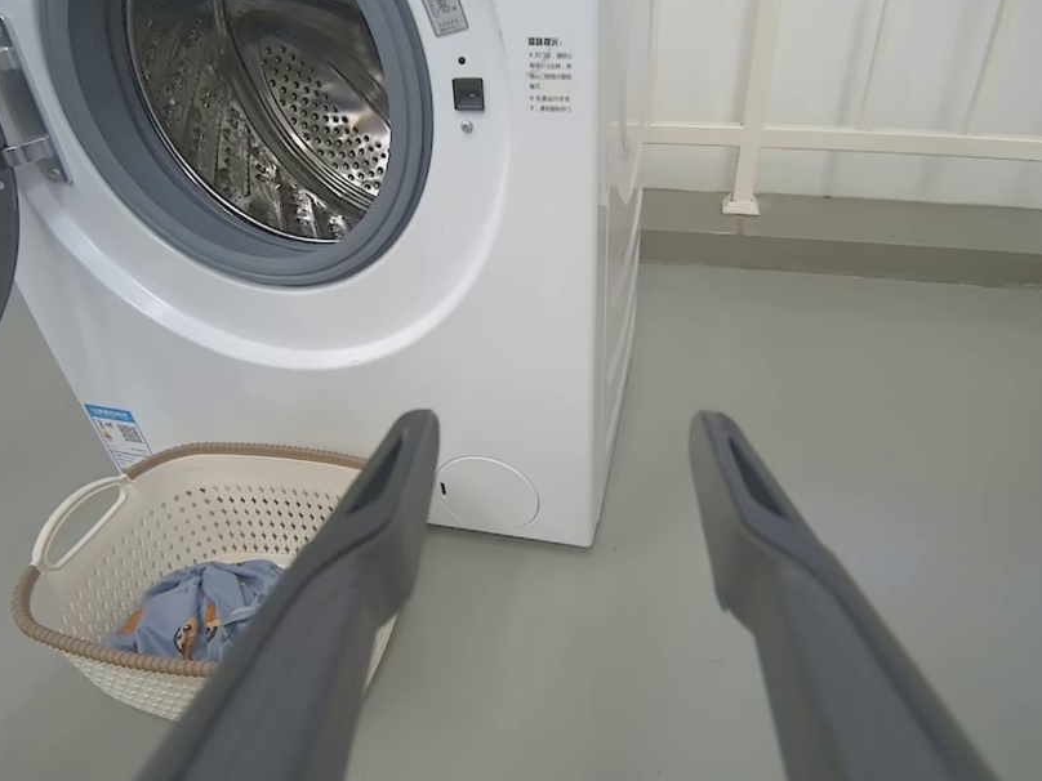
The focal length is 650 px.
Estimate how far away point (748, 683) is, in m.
0.53
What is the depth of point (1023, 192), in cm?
122.2
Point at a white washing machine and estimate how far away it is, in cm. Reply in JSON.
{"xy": [544, 355], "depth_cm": 52.0}
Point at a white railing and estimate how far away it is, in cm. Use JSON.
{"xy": [1009, 146], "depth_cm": 106.7}
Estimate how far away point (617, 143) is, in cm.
49.2
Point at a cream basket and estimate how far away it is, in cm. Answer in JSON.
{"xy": [170, 513], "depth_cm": 62.4}
